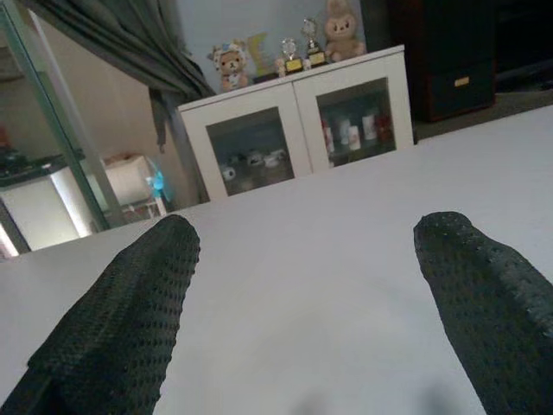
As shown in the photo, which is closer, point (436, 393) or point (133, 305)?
point (133, 305)

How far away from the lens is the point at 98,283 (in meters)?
0.070

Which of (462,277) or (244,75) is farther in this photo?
(244,75)

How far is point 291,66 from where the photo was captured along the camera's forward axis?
117.7cm

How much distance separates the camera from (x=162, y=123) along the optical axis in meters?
1.215

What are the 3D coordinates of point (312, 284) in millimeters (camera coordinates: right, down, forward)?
(31, 70, 332)

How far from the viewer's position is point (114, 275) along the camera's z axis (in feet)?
0.231

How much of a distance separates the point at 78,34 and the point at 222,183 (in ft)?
2.061

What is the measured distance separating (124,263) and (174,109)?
4.054 feet

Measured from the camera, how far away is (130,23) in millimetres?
1069

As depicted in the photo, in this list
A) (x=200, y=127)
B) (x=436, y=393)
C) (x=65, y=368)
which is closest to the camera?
(x=65, y=368)

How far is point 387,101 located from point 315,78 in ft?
0.771

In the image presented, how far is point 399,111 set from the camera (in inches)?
42.17

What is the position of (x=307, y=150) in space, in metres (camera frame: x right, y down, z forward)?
(0.085, -0.181, 1.070)

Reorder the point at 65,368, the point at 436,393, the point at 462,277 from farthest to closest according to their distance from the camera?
the point at 436,393, the point at 462,277, the point at 65,368

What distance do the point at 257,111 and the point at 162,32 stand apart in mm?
404

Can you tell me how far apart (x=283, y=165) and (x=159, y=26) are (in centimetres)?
56.9

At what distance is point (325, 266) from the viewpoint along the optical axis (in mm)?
355

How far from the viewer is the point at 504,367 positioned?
67mm

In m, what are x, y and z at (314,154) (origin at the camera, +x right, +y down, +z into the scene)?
(0.107, -0.169, 1.077)

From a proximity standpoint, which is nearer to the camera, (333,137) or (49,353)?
(49,353)

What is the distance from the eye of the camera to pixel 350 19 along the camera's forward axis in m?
1.163
